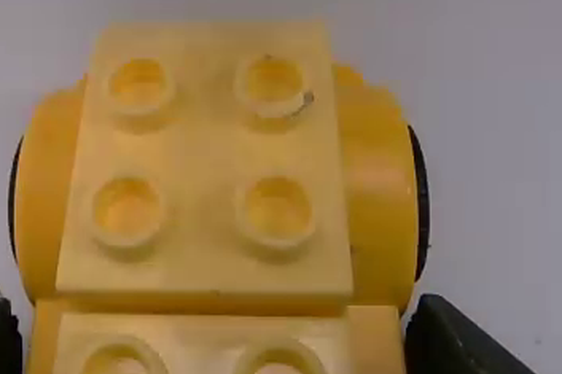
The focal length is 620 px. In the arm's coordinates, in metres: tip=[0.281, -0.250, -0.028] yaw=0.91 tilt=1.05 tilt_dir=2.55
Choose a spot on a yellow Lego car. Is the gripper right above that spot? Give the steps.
Yellow Lego car: at (201, 258)
Spot straight below the gripper: (201, 336)
Offset right in the picture ≈ 0.004 m
Offset up in the picture ≈ -0.001 m
Picture right, in the arm's axes = (cos(yaw), sin(yaw)) = (cos(0.91), sin(0.91)) = (0.614, 0.790)
Picture up, in the arm's axes = (-sin(yaw), cos(yaw)) = (-0.790, 0.614)
Move = offset right * picture right + offset up * picture up = 0.004 * (0.614, 0.790) + (-0.001) * (-0.790, 0.614) = (0.003, 0.003) m
New position = tip + move = (0.281, -0.250) + (0.003, 0.003) = (0.284, -0.247) m
Distance to move = sqrt(0.003^2 + 0.003^2) = 0.004 m
Lined up (within 0.02 m)? 0.004 < 0.02, so yes
